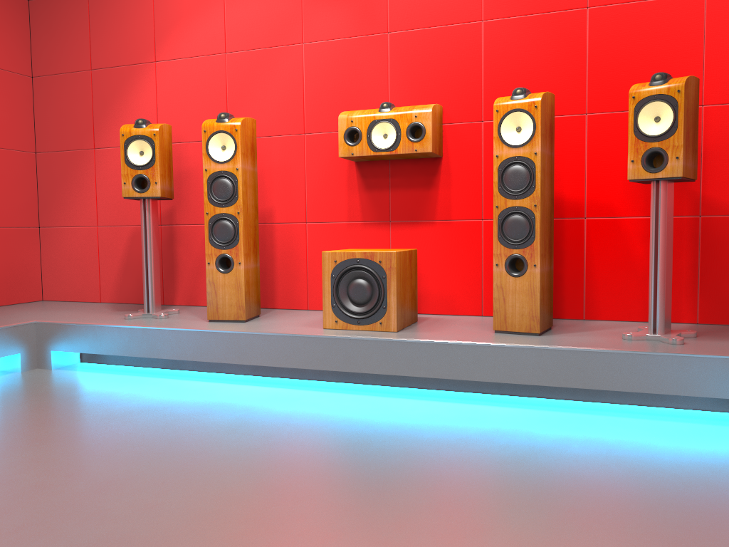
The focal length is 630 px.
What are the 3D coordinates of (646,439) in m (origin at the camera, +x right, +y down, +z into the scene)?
(0.94, 0.55, 2.10)

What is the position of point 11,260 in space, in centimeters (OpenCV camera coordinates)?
(-228, -9, 409)

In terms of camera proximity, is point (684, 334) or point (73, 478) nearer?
point (73, 478)

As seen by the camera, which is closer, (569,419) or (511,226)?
(569,419)

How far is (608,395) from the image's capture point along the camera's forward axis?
8.32 feet

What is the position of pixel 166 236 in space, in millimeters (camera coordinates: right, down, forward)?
(-1235, -233, 3933)

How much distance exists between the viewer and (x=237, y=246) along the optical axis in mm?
3143

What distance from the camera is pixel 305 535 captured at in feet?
4.81

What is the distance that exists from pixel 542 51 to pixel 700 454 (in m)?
2.01

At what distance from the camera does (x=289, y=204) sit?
3625 mm

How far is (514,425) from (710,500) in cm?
73

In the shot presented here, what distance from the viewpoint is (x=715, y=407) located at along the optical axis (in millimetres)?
2408

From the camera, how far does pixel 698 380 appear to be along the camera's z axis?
7.35 feet

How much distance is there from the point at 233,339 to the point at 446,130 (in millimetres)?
1513

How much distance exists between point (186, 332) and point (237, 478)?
4.28ft

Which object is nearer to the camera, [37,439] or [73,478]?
[73,478]

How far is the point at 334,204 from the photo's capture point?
11.6 feet

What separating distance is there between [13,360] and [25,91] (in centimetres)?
194

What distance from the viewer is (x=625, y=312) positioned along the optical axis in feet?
9.99

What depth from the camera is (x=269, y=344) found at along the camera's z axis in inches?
111

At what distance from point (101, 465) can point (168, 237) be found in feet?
7.22

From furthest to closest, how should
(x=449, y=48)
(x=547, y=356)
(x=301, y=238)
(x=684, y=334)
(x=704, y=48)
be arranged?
(x=301, y=238) → (x=449, y=48) → (x=704, y=48) → (x=684, y=334) → (x=547, y=356)

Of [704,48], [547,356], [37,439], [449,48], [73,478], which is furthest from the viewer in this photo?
[449,48]
